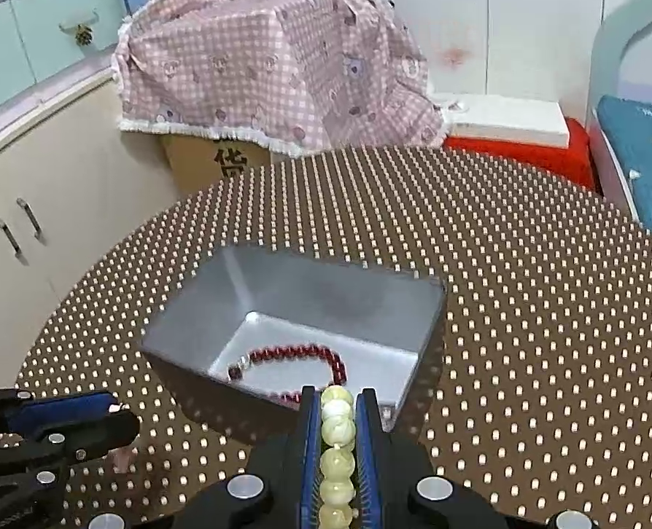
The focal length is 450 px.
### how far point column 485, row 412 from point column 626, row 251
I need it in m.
0.21 m

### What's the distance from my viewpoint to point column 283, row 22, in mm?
855 mm

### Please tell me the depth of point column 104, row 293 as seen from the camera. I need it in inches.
15 in

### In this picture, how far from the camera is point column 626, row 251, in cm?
32 cm

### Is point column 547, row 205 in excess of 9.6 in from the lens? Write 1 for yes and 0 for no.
1

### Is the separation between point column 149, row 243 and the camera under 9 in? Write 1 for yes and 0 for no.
0

